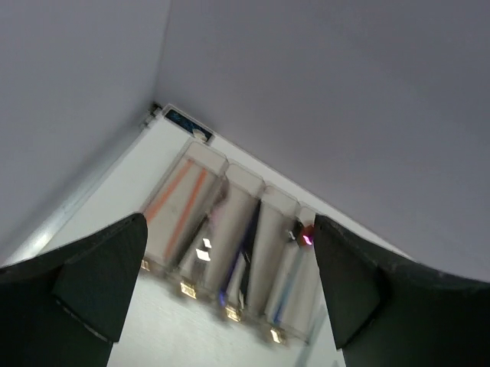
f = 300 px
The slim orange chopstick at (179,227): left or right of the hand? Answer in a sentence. The answer is left.
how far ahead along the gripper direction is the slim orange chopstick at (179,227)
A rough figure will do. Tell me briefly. Approx. 19 centimeters.
